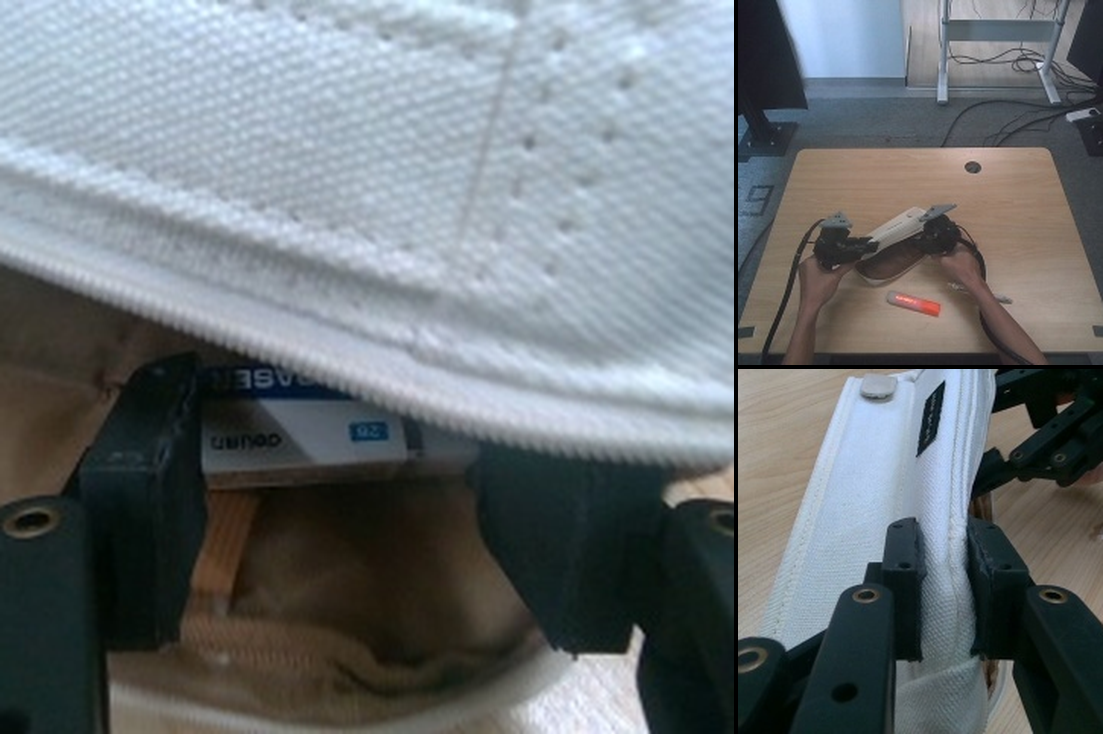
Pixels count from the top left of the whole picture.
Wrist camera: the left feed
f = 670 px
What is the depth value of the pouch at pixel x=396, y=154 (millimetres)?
58 millimetres.
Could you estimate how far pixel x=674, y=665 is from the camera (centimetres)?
Somewhere near 7.0 centimetres.
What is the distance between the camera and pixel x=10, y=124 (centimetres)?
It's 6.4 centimetres away.
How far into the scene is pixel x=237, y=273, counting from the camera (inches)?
About 2.5 inches from the camera.
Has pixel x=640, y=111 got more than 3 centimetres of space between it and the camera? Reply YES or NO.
YES
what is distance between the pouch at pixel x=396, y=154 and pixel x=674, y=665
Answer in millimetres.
Around 57 millimetres.
